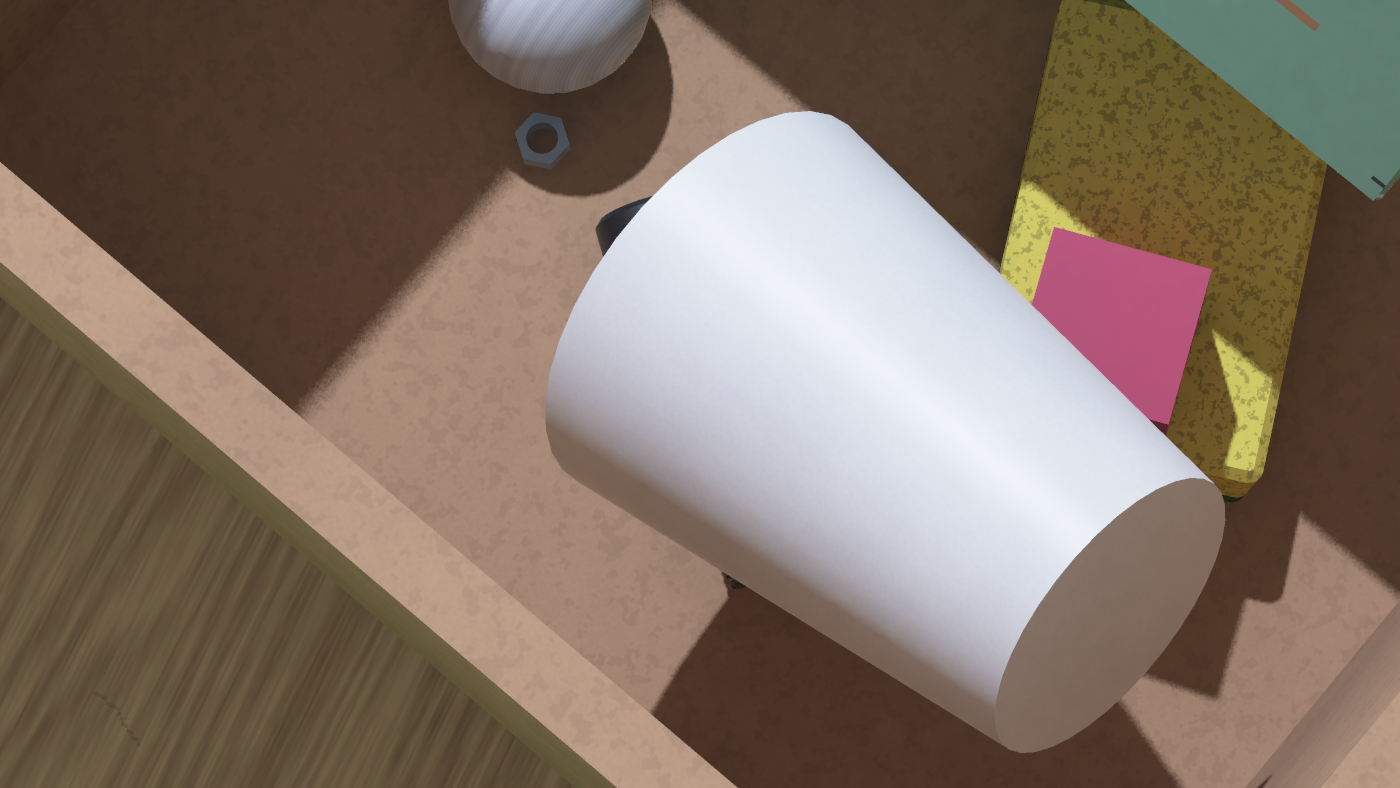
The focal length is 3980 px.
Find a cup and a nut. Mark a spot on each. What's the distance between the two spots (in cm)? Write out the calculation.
Cup: pixel (880, 435), depth ~ 66.1 cm
Nut: pixel (535, 125), depth ~ 78.6 cm
Difference across the image ~ 8.7 cm
Depth difference = 78.6 - 66.1 = 12.5 cm
Straight-line distance = sqrt(difference across the image**2 + depth difference**2) = sqrt(8.7**2 + 12.5**2) = 15.2 cm
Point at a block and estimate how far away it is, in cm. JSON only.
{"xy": [1125, 314], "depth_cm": 72.1}
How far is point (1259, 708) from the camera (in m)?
0.77
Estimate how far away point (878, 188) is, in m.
0.69
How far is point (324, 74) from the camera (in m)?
0.79
